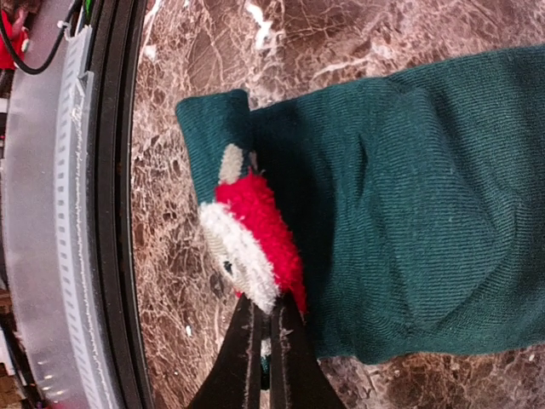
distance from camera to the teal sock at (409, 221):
6.0 cm
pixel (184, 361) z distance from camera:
13.0 cm
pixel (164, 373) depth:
14.0 cm
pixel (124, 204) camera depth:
14.9 cm
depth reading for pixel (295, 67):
9.3 cm
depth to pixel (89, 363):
19.3 cm
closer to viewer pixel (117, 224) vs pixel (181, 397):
Pixel (181, 397)
